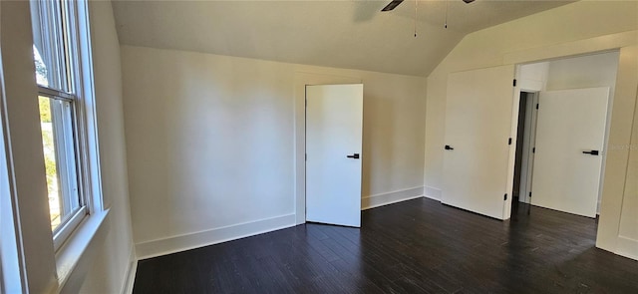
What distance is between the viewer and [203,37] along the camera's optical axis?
2.72 metres

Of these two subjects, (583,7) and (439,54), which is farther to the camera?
(439,54)

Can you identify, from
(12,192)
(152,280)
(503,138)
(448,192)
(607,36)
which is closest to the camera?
(12,192)

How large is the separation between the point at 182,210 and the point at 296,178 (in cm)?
134

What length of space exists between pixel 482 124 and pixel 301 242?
2977mm

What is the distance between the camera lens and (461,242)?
310cm

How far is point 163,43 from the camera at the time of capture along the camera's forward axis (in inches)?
104

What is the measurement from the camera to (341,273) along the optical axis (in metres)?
2.49

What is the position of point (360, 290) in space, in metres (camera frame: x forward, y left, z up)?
(2.25, -0.33, -1.16)

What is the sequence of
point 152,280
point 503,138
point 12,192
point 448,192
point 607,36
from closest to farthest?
point 12,192 < point 152,280 < point 607,36 < point 503,138 < point 448,192

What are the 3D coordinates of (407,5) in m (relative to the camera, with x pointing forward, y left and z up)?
(2.93, -0.93, 1.49)

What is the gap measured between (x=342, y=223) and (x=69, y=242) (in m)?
2.82

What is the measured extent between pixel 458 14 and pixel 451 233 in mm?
2599

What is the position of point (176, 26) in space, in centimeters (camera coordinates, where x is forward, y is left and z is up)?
(254, 129, 110)

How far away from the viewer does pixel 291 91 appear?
343cm

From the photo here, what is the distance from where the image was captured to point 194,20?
2539mm

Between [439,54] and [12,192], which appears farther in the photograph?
[439,54]

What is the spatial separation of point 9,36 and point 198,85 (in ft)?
7.37

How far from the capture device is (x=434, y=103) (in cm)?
466

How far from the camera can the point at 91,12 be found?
61.1 inches

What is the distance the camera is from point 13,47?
2.43 ft

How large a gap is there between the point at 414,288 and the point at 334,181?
1621mm
